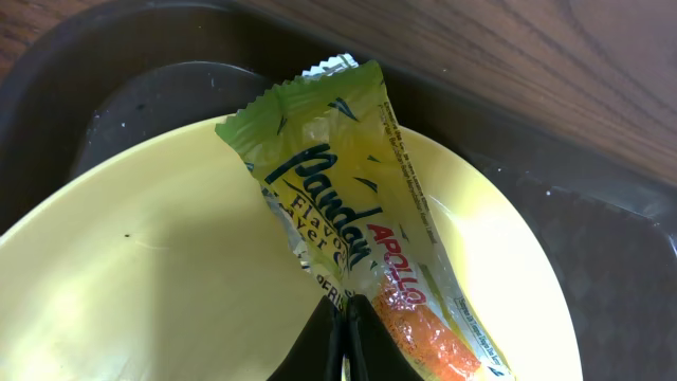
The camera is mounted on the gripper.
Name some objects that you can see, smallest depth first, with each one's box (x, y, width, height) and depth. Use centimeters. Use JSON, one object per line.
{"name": "yellow snack wrapper", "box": [216, 55, 298, 326], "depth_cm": 8.7}
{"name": "yellow plate", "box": [0, 119, 582, 262], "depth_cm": 10.0}
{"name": "black plastic tray", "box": [0, 0, 677, 380], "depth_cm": 10.1}

